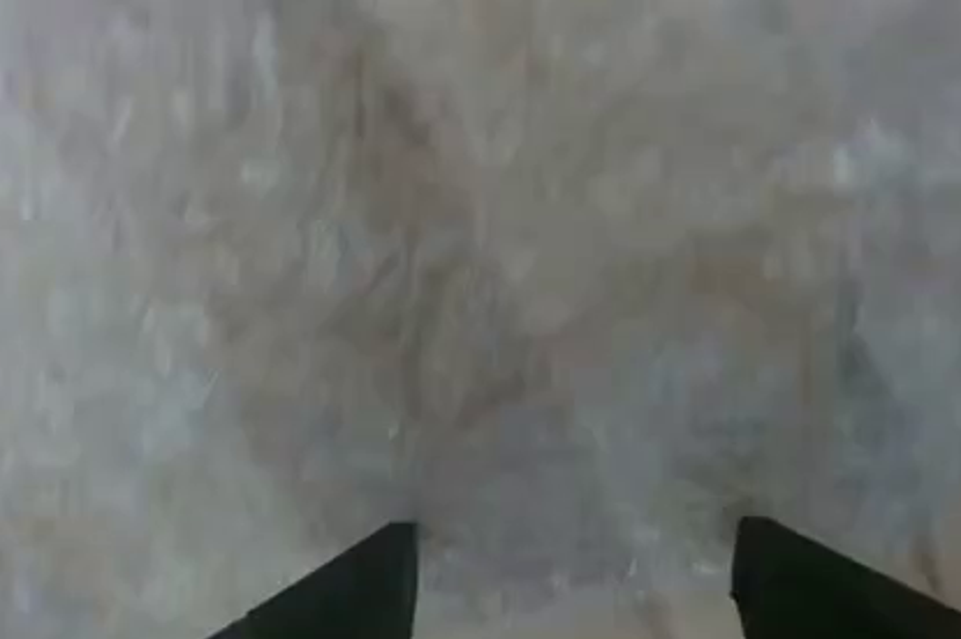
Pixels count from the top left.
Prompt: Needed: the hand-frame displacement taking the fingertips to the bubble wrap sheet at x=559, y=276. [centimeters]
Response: 0.3 centimetres left; 3.9 centimetres up; 0.1 centimetres forward

